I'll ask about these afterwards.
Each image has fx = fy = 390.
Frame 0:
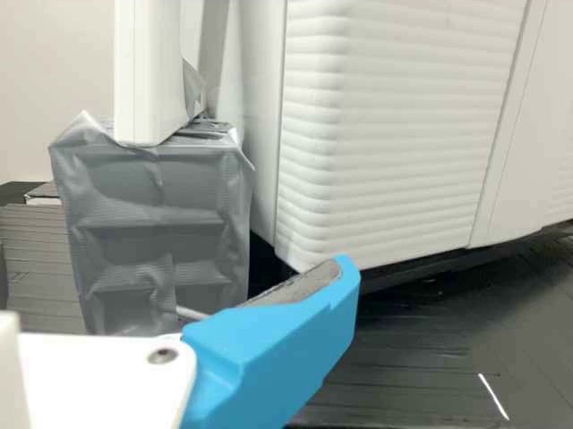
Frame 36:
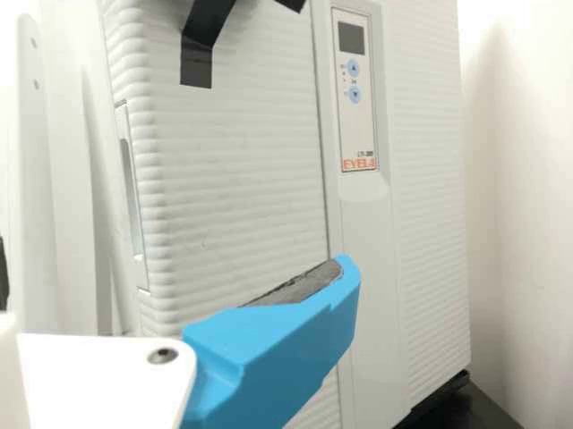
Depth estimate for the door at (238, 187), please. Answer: Approximately 24.4 centimetres.
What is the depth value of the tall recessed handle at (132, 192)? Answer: Approximately 23.0 centimetres.
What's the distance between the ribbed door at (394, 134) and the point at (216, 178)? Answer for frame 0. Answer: Approximately 9.3 centimetres.
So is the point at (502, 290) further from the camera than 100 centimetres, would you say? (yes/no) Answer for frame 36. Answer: No.
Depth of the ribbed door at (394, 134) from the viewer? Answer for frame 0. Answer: Approximately 20.0 centimetres.
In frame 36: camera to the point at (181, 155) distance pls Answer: Approximately 22.3 centimetres.
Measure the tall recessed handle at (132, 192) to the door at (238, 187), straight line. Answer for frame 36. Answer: Approximately 6.2 centimetres.
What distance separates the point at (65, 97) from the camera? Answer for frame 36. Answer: Approximately 28.7 centimetres.
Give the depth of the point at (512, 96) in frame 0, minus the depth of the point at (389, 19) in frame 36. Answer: -8.9 centimetres.
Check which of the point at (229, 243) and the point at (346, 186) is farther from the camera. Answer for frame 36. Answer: The point at (346, 186).
